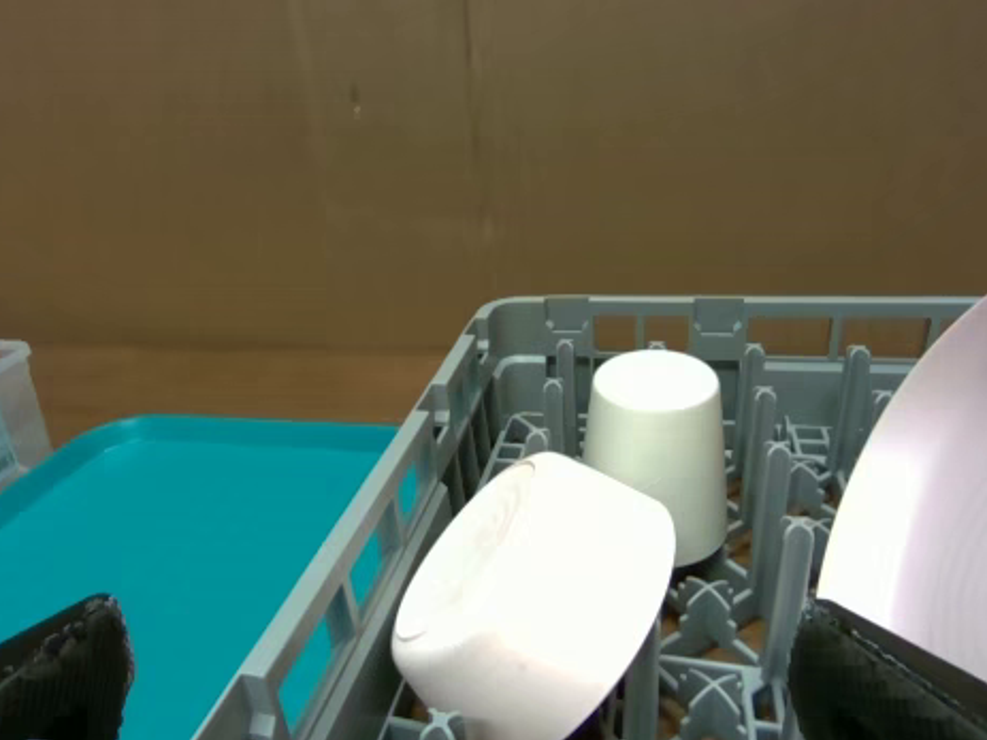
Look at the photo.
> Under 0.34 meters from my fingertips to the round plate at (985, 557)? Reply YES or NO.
YES
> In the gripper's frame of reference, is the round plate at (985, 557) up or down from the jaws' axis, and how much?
down: 0.072 meters
